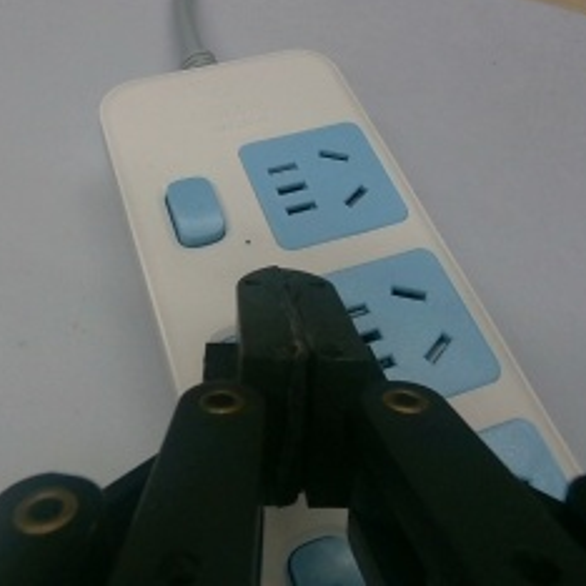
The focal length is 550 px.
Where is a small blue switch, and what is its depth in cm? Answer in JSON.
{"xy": [194, 206], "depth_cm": 12.8}
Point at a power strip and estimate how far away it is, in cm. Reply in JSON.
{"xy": [264, 184], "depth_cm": 13.5}
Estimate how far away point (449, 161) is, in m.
0.181
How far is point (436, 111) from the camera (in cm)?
19.3
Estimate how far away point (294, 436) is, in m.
0.077
